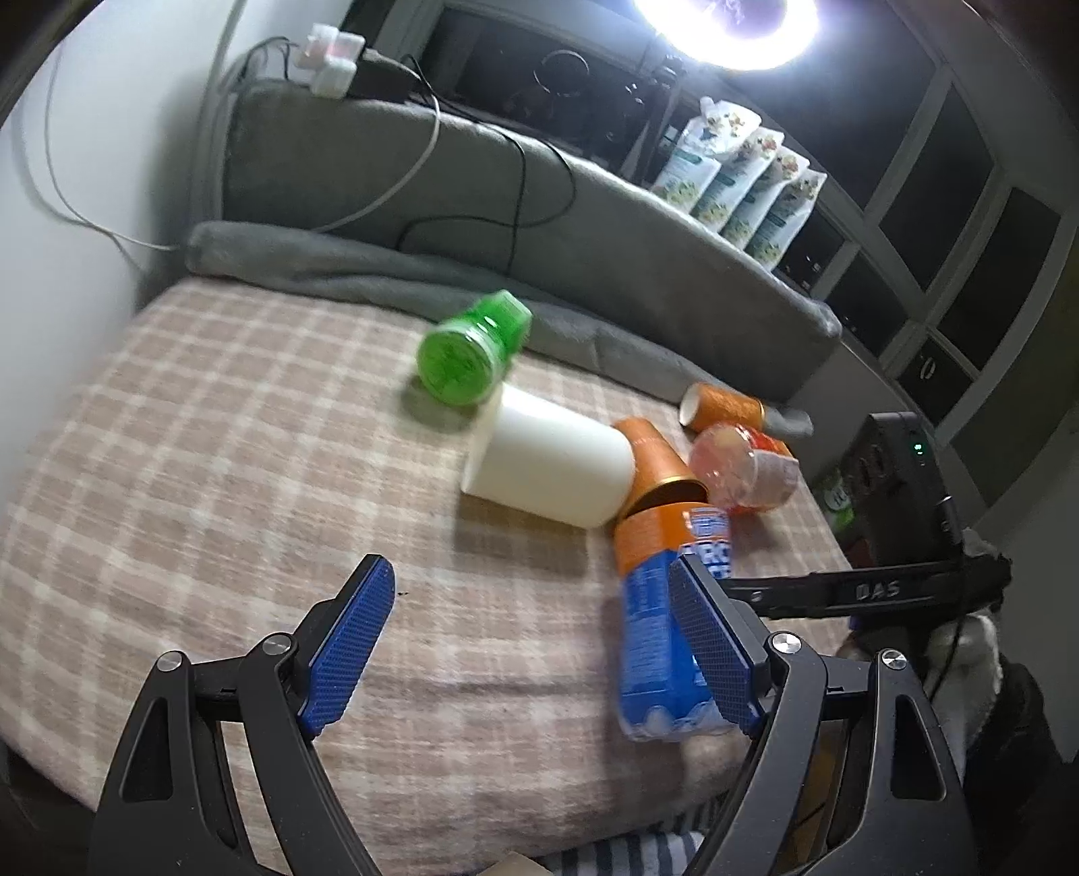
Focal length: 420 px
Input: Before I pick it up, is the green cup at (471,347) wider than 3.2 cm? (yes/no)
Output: yes
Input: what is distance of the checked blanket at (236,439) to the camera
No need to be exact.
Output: ~22 cm
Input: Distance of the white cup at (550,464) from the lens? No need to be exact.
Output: ~24 cm
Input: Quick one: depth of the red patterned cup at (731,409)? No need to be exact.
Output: ~43 cm
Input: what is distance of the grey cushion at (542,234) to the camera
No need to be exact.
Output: ~39 cm
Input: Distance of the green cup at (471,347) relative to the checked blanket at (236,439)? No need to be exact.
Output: ~18 cm
